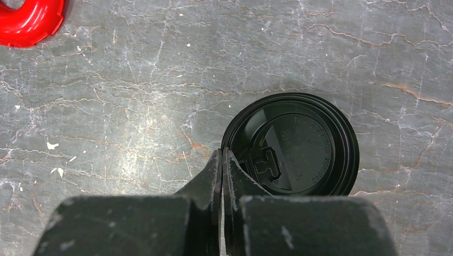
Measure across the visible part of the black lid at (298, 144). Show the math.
True size ≈ 9.9 cm
Edge pixels: (221, 144), (357, 144)
Size in pixels = 357 − 221 = 136 px
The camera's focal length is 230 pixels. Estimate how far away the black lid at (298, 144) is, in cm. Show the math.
Distance = focal length × true size ÷ size in pixels = 230 × 9.9 ÷ 136 = 16.7 cm
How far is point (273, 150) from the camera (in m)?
0.169
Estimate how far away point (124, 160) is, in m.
0.209
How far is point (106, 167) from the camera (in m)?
0.210
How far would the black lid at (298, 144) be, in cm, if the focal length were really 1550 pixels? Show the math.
Distance = focal length × true size ÷ size in pixels = 1550 × 9.9 ÷ 136 = 112.8 cm
